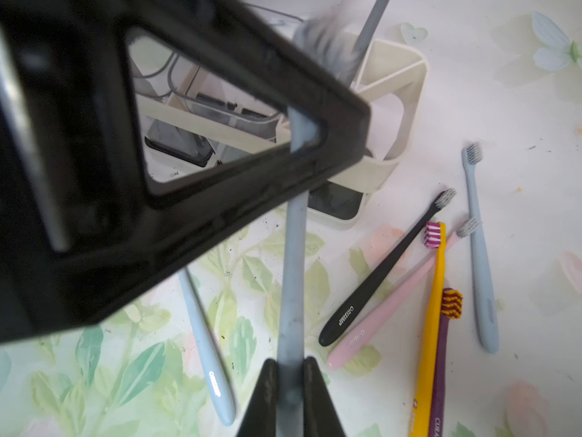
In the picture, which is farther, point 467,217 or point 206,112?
point 467,217

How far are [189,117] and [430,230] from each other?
0.217 m

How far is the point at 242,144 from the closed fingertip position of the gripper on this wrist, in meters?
0.124

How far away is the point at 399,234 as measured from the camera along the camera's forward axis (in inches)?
9.40

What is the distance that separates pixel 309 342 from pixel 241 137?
0.165 m

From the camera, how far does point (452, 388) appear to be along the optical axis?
0.201 meters

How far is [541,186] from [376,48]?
0.776ft

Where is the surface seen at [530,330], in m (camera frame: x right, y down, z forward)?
(0.211, 0.092, 0.215)

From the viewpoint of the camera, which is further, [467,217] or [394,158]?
[467,217]

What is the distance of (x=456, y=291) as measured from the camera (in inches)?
8.13

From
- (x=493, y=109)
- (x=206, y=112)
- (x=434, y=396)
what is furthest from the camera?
(x=493, y=109)

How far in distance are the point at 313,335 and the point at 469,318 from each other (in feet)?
0.461

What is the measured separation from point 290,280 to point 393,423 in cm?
18.9

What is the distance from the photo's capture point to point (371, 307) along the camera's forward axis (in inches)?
8.59

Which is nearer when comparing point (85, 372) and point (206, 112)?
point (206, 112)

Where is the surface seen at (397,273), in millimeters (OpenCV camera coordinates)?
(99, 48, 228)

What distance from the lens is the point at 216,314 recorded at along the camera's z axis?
0.710 feet

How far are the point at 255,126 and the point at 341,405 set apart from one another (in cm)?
21.0

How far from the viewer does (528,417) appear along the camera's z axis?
0.641 feet

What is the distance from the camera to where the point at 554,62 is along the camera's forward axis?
30.2cm

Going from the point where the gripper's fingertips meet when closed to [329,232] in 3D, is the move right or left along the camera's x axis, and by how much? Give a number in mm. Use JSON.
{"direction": "right", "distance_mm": 38}

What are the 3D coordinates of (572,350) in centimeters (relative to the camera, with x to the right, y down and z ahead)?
(24.3, 10.6, 21.0)

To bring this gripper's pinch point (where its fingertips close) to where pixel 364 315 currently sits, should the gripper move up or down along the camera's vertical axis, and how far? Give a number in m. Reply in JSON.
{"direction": "down", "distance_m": 0.026}

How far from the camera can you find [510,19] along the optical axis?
1.058 ft

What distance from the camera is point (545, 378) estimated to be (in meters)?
0.204

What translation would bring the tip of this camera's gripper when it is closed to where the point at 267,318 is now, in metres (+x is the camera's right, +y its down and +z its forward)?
(-0.021, 0.029, 0.123)

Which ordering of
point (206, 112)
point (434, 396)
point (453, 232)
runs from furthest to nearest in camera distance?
point (453, 232), point (434, 396), point (206, 112)
